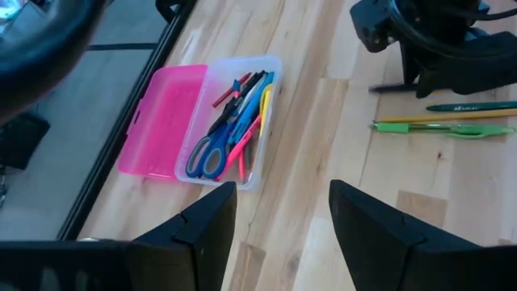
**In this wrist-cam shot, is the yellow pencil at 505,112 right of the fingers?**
Yes

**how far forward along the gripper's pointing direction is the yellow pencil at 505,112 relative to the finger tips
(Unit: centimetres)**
18.6

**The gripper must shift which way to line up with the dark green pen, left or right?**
right

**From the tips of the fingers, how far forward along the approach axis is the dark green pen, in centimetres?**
20.7

